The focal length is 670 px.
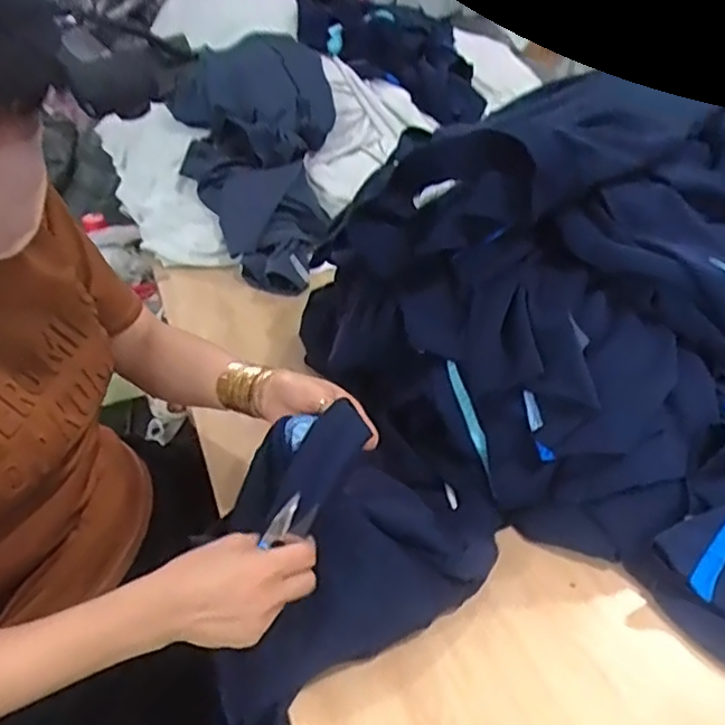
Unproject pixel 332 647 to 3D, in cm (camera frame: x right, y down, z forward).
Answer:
(-2.4, 22.6, 53.5)

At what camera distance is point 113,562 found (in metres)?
0.663

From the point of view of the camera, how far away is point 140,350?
0.719 m

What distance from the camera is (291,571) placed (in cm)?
49.1

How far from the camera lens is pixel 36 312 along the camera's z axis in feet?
1.991

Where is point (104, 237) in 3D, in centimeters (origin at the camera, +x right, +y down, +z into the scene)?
(-54.2, -26.2, 141.6)

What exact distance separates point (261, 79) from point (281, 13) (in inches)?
9.80

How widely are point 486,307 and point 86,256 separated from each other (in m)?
0.385

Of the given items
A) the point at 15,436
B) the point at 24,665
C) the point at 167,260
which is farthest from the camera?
the point at 167,260

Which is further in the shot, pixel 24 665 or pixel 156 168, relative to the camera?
pixel 156 168

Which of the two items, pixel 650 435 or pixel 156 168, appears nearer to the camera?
pixel 650 435

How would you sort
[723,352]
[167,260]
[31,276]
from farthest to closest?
[167,260] → [723,352] → [31,276]

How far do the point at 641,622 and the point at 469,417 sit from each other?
23.3 centimetres

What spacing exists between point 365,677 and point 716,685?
274mm

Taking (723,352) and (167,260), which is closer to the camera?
(723,352)

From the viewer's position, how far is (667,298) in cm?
63.8

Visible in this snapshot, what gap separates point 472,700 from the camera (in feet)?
1.736

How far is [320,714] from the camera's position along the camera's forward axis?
52.5cm

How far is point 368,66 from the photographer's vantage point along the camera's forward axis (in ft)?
4.524

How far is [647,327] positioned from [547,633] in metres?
0.296

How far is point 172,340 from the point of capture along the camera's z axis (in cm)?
75.6

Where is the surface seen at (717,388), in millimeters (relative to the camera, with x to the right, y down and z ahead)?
(333, 25, 631)

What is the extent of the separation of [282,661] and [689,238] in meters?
0.532
